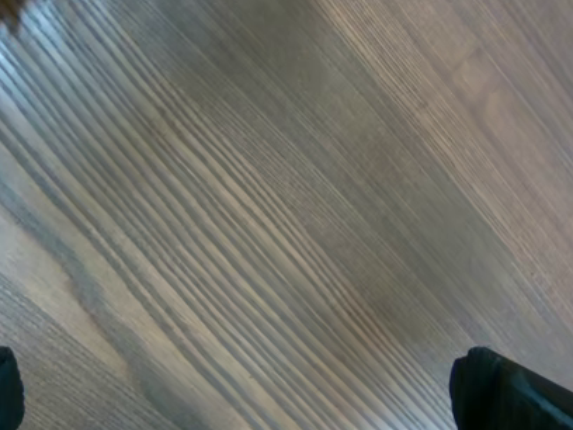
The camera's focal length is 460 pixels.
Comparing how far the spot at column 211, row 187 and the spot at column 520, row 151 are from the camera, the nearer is the spot at column 211, row 187.
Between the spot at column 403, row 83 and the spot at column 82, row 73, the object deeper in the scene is the spot at column 403, row 83.
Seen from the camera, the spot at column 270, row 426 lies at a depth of 30 cm.
